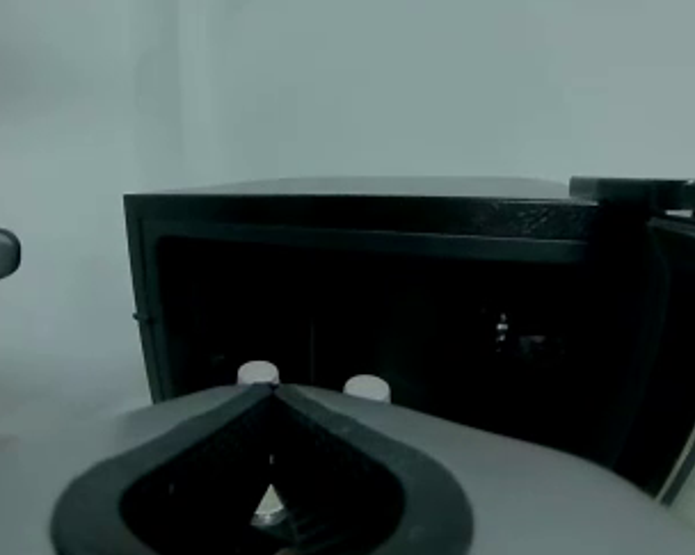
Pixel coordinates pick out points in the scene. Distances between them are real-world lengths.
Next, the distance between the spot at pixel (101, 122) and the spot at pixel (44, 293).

33.4 centimetres

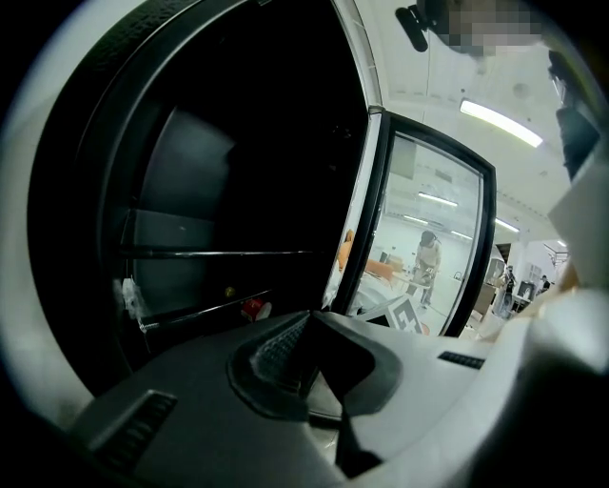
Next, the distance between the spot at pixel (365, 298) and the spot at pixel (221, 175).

49.3 centimetres

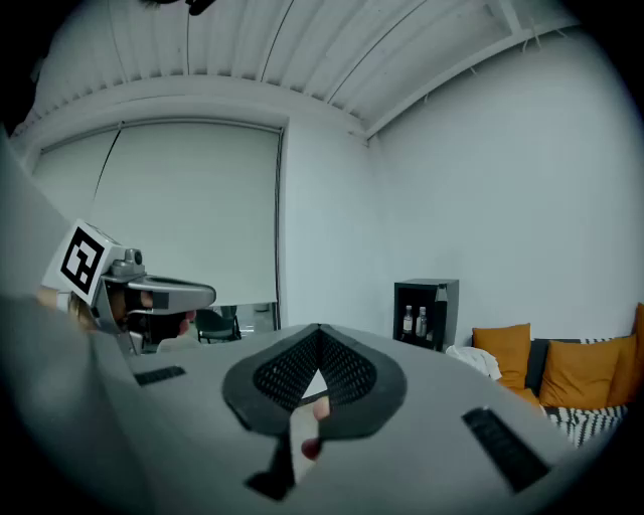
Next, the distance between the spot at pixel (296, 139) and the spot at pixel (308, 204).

64.3 centimetres

